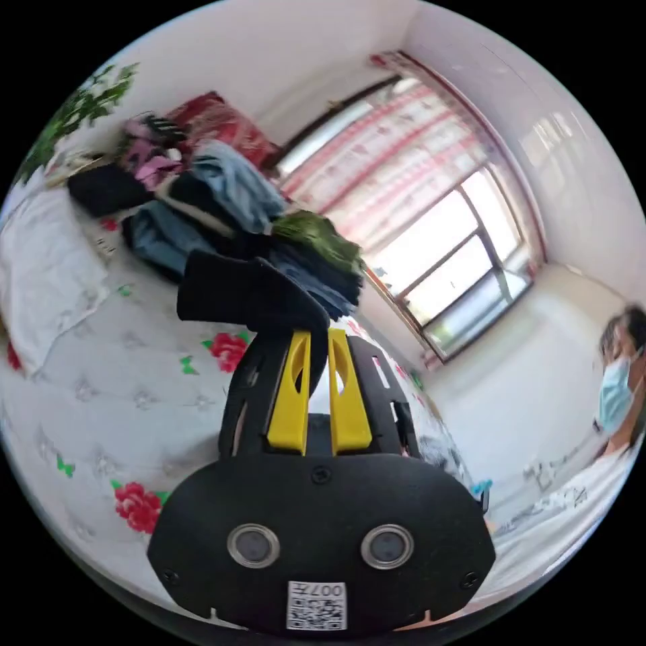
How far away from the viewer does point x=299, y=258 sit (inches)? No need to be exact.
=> ~20 in
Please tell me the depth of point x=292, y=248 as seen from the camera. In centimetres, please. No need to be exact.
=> ~50 cm
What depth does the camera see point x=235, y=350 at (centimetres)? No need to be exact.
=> ~44 cm
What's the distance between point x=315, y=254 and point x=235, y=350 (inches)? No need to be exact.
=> ~13 in
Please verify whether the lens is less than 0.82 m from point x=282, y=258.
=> yes
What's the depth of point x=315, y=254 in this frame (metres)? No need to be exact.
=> ~0.50 m
